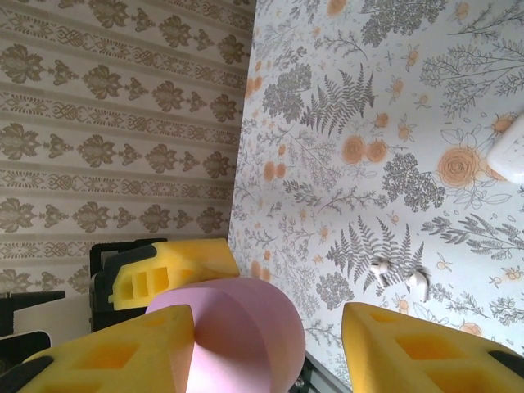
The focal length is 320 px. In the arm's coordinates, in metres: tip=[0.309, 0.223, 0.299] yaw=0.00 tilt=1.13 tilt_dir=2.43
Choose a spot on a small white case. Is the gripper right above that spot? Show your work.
Small white case: at (506, 153)
Going straight down, the gripper lands at: (268, 318)
Gap right in the image ≈ -0.028 m, ignoring height (the point only appears right of the landing spot because of the viewpoint)
Gap up in the image ≈ 0.102 m
Image right, in the arm's axes = (cos(yaw), sin(yaw)) = (cos(0.00), sin(0.00)) = (1.000, 0.000)
Image up, in the arm's axes = (-sin(yaw), cos(yaw)) = (0.000, 1.000)
Move = gap right × image right + gap up × image up = -0.028 × (1.000, 0.000) + 0.102 × (0.000, 1.000) = (-0.028, 0.102) m
Target = tip + move = (0.309, 0.223) + (-0.028, 0.102) = (0.281, 0.325) m
Distance to move = √((-0.028)² + 0.102²) = 0.106 m
Lined up (within 0.02 m)? 0.106 ≥ 0.02, so no
